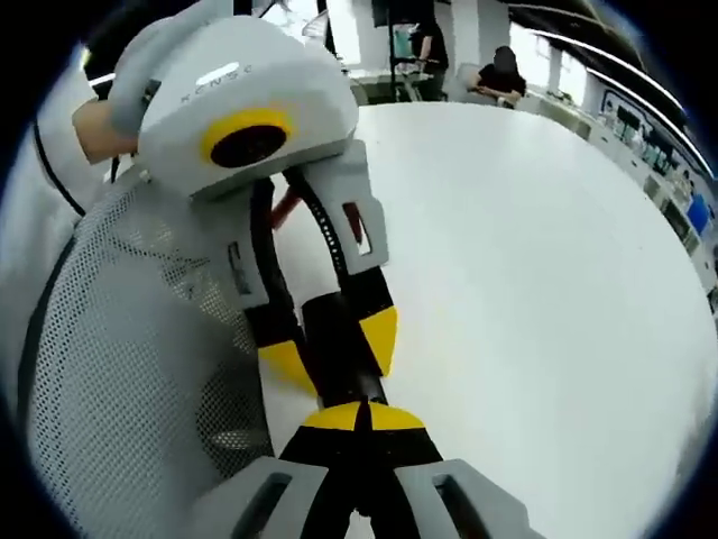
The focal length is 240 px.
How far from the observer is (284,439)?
128 mm

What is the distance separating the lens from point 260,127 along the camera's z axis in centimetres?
5.1

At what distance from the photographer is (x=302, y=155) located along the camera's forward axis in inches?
3.28

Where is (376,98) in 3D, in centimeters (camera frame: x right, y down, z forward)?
(13.7, -167.0, 159.1)

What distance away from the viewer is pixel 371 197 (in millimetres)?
114

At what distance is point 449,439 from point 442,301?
102mm

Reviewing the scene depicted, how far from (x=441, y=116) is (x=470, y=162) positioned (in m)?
0.29

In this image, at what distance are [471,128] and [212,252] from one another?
55.4 centimetres

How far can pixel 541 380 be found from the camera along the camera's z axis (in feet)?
0.42

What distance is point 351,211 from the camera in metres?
0.12

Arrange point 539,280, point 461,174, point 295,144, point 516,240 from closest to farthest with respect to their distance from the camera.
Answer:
point 295,144
point 539,280
point 516,240
point 461,174

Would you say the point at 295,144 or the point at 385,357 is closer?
the point at 295,144

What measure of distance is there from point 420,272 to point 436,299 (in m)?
0.03

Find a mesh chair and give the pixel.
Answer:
[123, 371]

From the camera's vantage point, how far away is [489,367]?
0.464 feet

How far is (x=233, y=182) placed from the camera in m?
0.08

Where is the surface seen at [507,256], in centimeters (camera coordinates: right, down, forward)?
(14.0, -2.9, 19.3)
